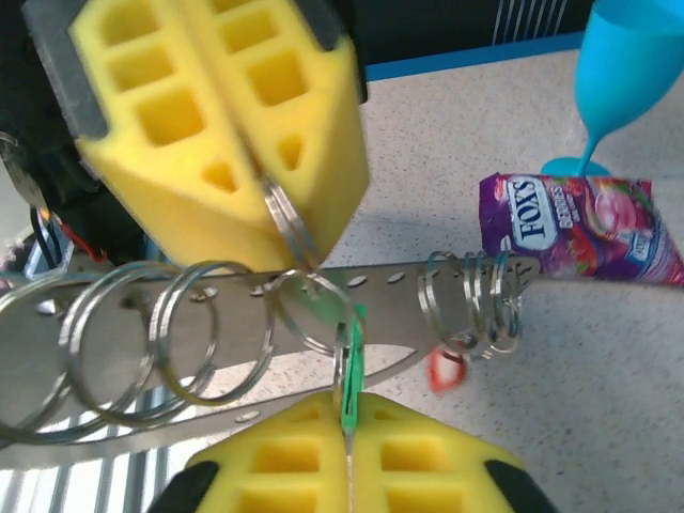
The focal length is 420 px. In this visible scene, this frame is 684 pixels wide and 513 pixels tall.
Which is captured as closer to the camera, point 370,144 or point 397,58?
point 370,144

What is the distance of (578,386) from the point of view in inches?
11.90

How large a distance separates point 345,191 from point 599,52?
1.176ft

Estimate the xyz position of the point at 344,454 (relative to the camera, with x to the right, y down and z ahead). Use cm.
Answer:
(0.0, 3.0, 6.5)

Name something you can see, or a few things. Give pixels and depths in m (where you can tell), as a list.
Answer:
- thin wire ring [283,214]
- green key [352,369]: 0.084 m
- red key [444,370]: 0.315 m

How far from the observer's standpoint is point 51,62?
0.07 meters

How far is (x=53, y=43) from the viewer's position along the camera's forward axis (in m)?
0.08

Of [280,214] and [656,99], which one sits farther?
[656,99]

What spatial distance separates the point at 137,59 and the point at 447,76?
2.042 ft

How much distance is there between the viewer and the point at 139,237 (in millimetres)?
414

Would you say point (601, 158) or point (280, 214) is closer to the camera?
point (280, 214)

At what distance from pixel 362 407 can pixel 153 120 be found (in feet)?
0.22

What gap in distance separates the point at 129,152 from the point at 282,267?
3.2cm

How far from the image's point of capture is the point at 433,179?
466 mm

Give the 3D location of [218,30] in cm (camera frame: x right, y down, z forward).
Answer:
(-2.3, -4.2, 7.6)

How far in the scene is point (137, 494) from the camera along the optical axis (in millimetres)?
275

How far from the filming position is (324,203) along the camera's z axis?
0.07 meters

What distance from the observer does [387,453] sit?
0.232 feet
